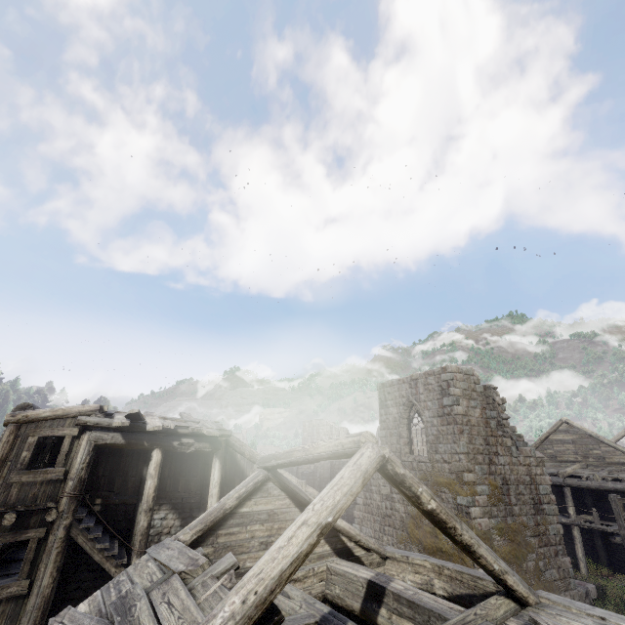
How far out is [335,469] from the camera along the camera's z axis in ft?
128

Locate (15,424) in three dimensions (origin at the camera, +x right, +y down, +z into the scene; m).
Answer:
(-9.38, 3.53, 9.86)

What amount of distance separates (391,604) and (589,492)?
22202 mm

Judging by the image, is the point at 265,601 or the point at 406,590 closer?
the point at 265,601

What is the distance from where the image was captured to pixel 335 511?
182 inches

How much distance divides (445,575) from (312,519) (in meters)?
6.90

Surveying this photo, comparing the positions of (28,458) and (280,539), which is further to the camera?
(28,458)

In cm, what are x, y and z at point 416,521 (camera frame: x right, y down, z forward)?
(517, 1042, 1554)

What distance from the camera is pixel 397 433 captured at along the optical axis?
18.0m

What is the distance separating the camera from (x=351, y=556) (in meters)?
9.61

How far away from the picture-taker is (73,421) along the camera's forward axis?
10656 mm

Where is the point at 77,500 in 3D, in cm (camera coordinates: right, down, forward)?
(-743, 595, 989)

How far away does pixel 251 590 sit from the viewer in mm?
3695

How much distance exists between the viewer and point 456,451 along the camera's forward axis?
566 inches

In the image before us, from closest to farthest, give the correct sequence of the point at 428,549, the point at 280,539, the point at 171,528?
the point at 280,539
the point at 171,528
the point at 428,549

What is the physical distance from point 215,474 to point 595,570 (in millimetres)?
23450

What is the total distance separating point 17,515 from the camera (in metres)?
9.02

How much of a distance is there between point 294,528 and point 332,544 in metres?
6.52

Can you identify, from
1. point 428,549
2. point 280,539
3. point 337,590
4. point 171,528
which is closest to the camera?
point 280,539

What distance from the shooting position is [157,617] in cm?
455

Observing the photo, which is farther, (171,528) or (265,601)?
(171,528)

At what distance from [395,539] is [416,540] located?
1.70 metres

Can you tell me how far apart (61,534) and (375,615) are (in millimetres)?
9260
